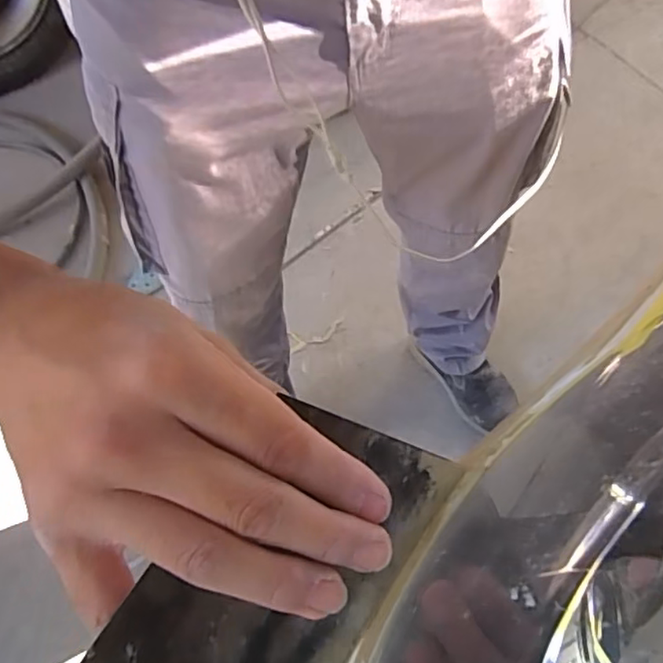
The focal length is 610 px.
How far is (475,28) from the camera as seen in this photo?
20.08 inches

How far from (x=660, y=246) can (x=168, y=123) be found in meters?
1.033

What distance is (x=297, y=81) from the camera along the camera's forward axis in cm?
52.2

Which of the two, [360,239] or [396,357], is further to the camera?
[360,239]

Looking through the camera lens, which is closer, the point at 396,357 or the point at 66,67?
the point at 396,357

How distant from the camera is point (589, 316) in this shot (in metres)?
1.150

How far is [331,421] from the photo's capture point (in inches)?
8.48

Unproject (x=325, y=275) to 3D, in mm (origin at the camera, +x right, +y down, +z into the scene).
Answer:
(-8, -107, 1252)

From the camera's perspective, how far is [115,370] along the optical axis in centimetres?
18.0

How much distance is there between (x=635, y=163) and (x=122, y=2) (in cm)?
121.6

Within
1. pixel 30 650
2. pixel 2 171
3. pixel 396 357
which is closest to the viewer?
pixel 30 650

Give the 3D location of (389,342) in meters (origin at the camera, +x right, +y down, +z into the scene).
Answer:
(0.111, 0.024, 1.157)

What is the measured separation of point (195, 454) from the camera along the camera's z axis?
18.2 cm

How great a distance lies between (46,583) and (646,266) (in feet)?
3.971

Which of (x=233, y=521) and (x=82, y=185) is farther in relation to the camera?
(x=82, y=185)

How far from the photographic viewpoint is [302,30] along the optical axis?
0.495 meters

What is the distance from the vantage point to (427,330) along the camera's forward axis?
1008mm

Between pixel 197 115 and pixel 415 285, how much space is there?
43.7 cm

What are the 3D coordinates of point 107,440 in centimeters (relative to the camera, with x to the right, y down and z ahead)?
(-6.3, 3.1, 17.5)

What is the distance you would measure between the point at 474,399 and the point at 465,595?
87.2cm

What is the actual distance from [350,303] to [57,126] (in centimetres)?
81.4

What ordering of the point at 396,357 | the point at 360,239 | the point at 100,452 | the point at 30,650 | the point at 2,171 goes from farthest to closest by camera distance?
the point at 2,171 > the point at 360,239 > the point at 396,357 > the point at 30,650 > the point at 100,452

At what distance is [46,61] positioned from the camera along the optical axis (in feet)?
5.310
